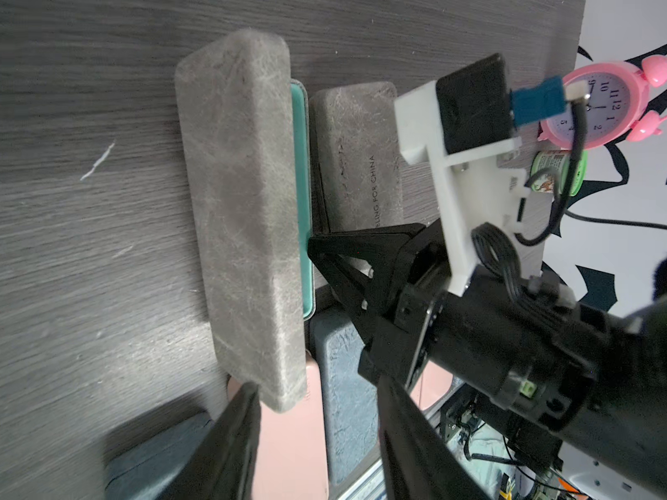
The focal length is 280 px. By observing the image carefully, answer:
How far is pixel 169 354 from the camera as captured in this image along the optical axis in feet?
0.577

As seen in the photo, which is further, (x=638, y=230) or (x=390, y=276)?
(x=638, y=230)

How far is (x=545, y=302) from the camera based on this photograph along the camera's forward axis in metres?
0.125

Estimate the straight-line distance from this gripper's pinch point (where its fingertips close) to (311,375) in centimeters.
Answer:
12.6

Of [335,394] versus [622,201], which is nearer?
[335,394]

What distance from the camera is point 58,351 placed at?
13.9 cm

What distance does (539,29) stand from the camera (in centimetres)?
39.3

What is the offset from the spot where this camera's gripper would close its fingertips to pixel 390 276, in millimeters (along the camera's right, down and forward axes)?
(36, -36, 52)

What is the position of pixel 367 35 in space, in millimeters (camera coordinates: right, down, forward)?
(26, -158, 218)

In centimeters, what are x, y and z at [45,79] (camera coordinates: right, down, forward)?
(-12.9, -7.2, 11.4)

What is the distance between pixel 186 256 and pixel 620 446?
0.213 meters

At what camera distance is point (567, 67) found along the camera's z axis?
481mm

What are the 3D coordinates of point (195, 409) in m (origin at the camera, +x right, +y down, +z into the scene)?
(-0.100, 0.107, 0.196)

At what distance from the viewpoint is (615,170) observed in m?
0.540

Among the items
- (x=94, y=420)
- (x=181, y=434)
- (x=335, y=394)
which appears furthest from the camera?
(x=335, y=394)

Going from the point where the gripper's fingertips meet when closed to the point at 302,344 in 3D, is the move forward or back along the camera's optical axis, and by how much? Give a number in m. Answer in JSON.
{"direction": "forward", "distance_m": 0.049}

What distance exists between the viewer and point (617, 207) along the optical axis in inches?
21.76

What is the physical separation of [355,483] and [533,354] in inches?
12.55

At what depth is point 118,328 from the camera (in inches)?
6.04

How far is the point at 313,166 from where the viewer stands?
19.9 centimetres

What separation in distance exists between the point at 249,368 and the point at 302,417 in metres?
0.081

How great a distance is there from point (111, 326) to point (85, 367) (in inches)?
0.95

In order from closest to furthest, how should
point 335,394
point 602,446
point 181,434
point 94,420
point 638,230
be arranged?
point 602,446 → point 94,420 → point 181,434 → point 335,394 → point 638,230

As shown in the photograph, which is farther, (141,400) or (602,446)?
(141,400)

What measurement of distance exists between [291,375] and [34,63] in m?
0.178

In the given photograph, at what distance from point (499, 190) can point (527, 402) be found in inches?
3.36

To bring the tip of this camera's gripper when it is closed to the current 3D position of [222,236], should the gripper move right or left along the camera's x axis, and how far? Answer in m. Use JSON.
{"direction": "left", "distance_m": 0.051}
